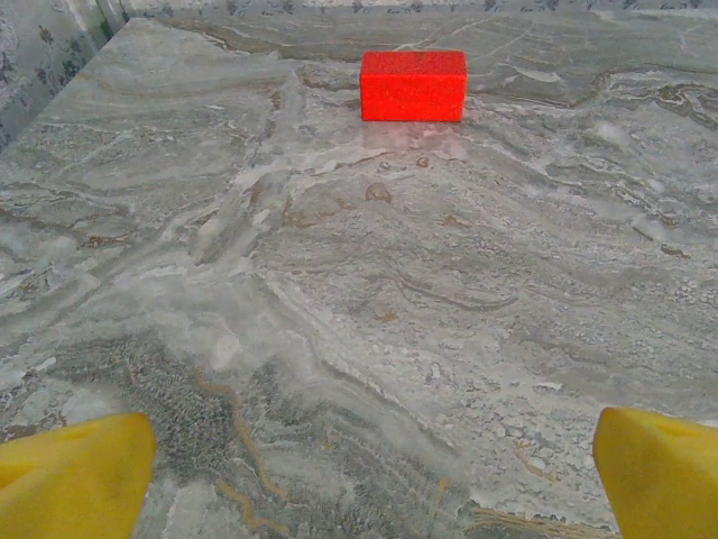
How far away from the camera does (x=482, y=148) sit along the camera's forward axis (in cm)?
24.9

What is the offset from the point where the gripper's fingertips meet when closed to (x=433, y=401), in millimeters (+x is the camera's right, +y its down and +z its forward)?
(24, 13, 67)

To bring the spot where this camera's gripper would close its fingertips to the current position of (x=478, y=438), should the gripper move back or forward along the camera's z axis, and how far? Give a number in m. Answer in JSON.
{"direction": "forward", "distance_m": 0.058}

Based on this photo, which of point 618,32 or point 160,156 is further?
point 618,32

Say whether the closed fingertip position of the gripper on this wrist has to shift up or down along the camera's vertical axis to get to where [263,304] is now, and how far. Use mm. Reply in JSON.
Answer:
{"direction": "up", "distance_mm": 20}

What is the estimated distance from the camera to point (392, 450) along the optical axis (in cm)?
15.0

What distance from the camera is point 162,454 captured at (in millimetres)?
153

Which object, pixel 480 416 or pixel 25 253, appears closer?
pixel 480 416

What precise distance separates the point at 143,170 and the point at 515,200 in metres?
0.21

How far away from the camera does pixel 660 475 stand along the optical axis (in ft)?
0.24

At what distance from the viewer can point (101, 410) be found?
16.4 cm

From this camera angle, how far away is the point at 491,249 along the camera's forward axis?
0.665 ft

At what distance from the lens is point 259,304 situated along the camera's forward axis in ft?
0.62

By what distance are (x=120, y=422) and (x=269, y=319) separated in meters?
0.10

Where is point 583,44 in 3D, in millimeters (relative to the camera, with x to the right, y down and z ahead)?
(160, -165, 318)

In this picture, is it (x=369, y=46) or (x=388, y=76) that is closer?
(x=388, y=76)

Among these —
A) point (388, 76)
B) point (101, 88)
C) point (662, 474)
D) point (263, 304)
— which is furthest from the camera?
point (101, 88)

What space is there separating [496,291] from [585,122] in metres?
0.14

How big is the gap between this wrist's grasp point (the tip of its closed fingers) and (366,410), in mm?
68

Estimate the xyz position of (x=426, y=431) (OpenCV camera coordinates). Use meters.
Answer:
(0.022, 0.056, 0.154)

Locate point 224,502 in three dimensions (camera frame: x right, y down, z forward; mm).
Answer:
(-46, 76, 143)

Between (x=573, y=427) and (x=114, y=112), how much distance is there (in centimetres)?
32.2

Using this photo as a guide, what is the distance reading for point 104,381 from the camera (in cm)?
17.2

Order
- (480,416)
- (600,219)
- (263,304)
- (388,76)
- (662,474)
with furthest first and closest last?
1. (388,76)
2. (600,219)
3. (263,304)
4. (480,416)
5. (662,474)

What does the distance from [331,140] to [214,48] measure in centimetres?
16.2

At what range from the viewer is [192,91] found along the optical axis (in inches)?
12.01

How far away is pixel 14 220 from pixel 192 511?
19.2 cm
